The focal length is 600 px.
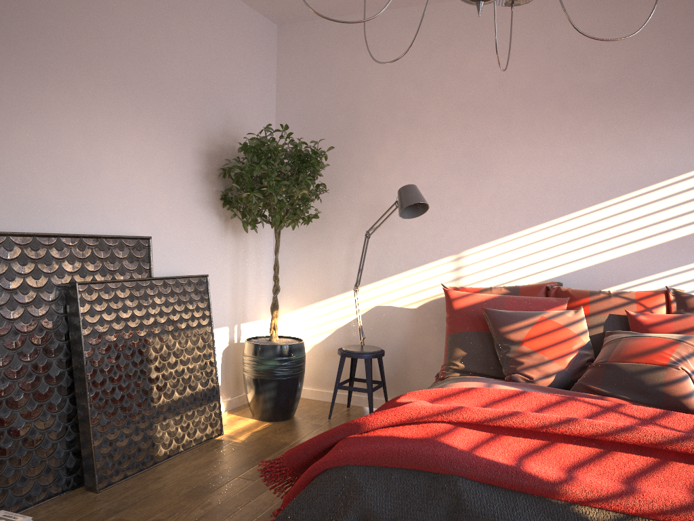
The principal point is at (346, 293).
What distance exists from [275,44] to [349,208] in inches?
56.1

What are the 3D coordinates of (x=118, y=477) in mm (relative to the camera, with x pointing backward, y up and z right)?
(-3027, -929, -1150)

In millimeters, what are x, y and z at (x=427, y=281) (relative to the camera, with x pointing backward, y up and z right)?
(-4315, 84, 582)

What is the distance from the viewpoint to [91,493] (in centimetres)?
289

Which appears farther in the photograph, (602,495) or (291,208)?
(291,208)

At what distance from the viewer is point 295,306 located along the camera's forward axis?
4.77m

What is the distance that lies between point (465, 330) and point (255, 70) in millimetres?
2488

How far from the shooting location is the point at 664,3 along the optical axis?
11.8 feet

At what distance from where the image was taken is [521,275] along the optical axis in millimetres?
4049

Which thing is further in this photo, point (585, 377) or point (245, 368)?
point (245, 368)

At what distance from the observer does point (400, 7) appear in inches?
168

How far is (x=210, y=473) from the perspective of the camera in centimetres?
318

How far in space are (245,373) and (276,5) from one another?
2615mm

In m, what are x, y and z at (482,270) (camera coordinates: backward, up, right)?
(-4.15, 0.16, 0.94)

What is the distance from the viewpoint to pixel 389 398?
449cm

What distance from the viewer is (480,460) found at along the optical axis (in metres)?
2.03

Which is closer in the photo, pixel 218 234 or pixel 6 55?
pixel 6 55

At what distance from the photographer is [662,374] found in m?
2.76

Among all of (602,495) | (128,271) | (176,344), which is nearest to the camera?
(602,495)

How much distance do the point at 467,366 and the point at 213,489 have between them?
5.00 feet

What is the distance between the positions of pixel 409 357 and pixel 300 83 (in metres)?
2.25

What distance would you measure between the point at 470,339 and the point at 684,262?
1.43 m

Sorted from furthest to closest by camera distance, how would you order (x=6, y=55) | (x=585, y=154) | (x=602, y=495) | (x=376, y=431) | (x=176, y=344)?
(x=585, y=154) > (x=176, y=344) > (x=6, y=55) > (x=376, y=431) > (x=602, y=495)
